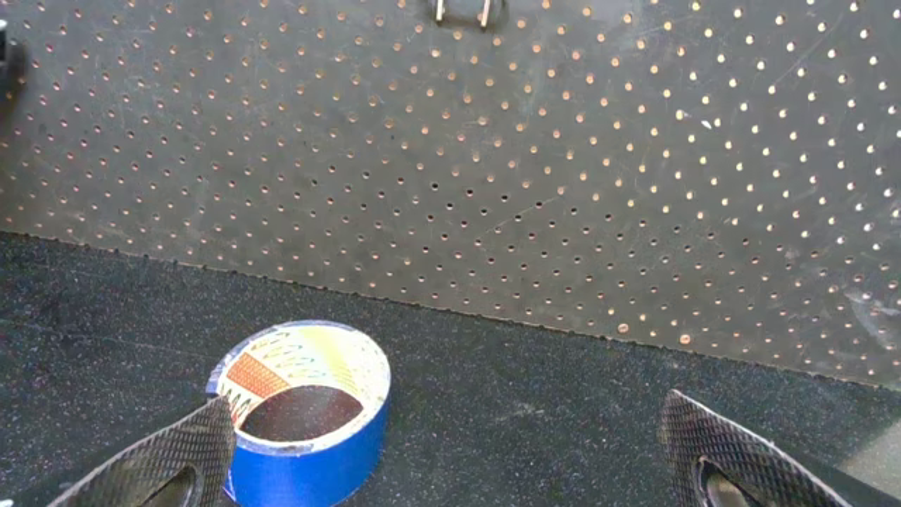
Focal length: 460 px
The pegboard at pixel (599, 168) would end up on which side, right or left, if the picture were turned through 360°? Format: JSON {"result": "right"}
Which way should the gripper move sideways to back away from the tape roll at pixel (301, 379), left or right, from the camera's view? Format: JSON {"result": "right"}
